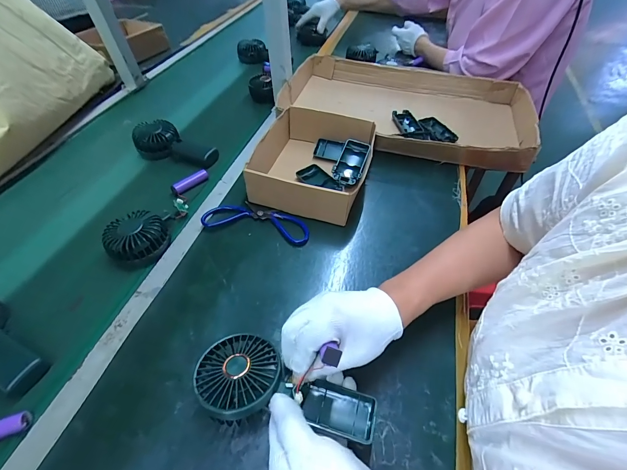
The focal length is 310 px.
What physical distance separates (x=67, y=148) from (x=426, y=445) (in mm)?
824

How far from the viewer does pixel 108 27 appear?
0.722 m

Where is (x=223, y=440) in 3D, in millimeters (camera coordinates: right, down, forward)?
(-92, 209, 316)

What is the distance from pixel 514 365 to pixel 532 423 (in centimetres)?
4.3

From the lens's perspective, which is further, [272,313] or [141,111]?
[141,111]

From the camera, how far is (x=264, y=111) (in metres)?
0.751

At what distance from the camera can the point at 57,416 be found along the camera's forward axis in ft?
1.079

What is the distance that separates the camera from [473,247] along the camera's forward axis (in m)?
0.372

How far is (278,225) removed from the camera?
0.496 m

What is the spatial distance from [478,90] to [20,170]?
100.5 cm

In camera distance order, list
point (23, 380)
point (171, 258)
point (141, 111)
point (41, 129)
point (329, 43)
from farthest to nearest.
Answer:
1. point (329, 43)
2. point (141, 111)
3. point (41, 129)
4. point (171, 258)
5. point (23, 380)

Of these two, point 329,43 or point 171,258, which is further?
point 329,43

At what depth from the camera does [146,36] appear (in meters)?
0.981

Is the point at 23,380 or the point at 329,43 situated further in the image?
the point at 329,43

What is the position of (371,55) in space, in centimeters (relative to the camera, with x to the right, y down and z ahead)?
(16.4, -50.5, 87.5)

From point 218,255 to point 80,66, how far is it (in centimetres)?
65.2

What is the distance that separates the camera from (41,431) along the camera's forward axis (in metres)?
0.323

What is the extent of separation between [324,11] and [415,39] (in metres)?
0.329

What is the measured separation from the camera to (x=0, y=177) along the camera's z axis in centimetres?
58.2

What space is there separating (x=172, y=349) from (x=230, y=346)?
3.15 inches

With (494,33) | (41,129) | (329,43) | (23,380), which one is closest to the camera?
(23,380)

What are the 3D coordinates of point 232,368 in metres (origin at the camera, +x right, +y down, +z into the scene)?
(-0.082, 0.135, 0.314)

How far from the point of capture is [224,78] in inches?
37.79
